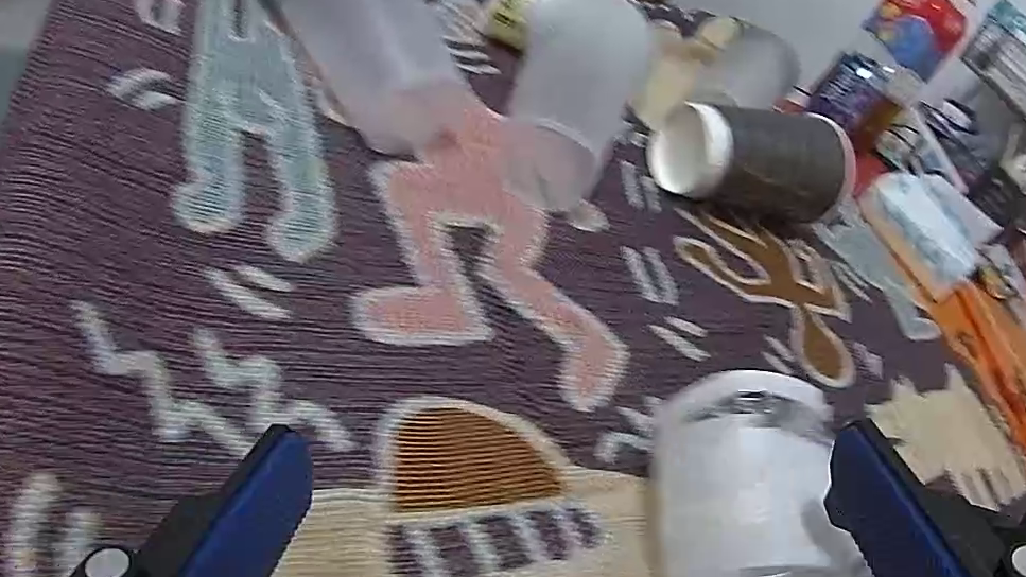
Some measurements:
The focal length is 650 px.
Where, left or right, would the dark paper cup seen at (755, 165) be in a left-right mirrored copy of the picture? left
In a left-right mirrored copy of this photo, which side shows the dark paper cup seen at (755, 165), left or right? left
